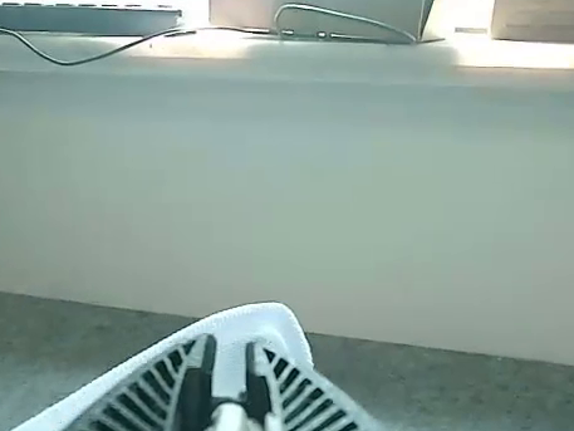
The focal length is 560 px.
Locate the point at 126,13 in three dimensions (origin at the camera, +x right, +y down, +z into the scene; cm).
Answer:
(-13.3, -16.7, 47.5)

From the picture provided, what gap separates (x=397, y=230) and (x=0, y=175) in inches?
15.70

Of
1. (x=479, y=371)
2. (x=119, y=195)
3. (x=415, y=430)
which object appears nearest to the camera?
(x=415, y=430)

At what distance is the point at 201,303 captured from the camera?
1.866 ft

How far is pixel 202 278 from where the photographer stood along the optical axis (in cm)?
56.0

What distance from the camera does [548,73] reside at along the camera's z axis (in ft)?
1.344

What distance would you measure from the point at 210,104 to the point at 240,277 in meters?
0.167

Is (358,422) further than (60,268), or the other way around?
(60,268)

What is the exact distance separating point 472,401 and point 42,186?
0.449 m

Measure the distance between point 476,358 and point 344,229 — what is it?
0.169 meters

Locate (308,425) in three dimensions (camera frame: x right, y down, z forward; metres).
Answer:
(0.004, 0.037, 0.099)

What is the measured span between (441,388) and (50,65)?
0.427m

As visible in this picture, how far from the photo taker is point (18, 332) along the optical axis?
53.8 centimetres

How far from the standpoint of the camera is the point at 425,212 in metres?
0.493

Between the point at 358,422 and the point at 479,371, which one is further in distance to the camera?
the point at 479,371

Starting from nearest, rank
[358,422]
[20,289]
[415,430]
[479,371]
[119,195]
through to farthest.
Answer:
[358,422], [415,430], [479,371], [119,195], [20,289]

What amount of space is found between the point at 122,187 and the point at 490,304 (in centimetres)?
35.9

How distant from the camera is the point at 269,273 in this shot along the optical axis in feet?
1.785

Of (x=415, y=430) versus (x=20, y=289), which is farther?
(x=20, y=289)

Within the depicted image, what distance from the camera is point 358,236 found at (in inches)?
20.21

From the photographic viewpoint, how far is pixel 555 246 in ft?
1.574

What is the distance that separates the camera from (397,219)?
0.500 m

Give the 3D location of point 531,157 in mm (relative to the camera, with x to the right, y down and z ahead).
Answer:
(193, -45, 459)
